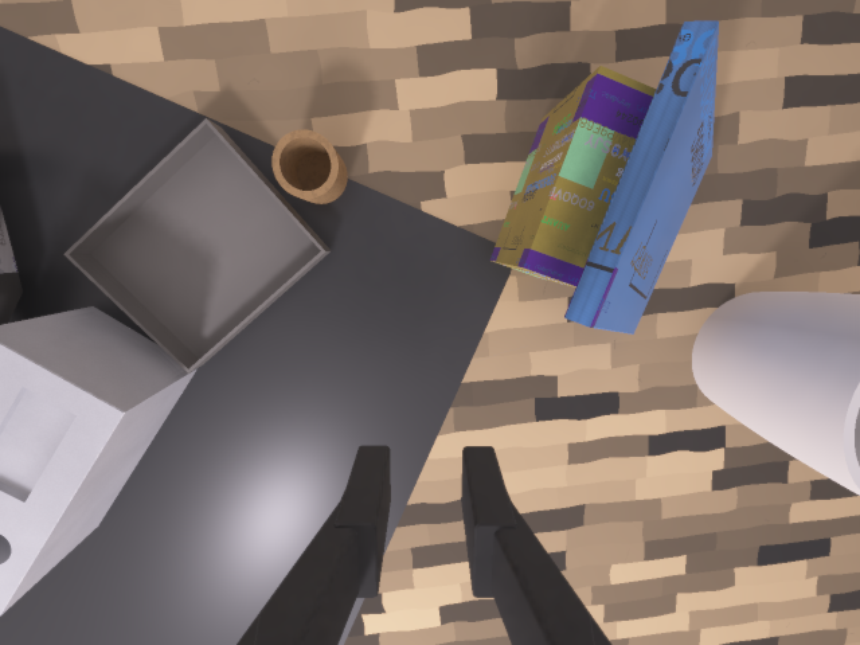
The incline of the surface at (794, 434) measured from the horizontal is 88°.
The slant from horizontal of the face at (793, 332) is 88°.
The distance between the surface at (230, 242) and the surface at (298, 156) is 0.063 m.
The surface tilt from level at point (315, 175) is 0°.
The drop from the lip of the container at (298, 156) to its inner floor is 0.031 m.
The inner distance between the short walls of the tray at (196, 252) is 0.102 m.
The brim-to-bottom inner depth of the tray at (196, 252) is 0.015 m.
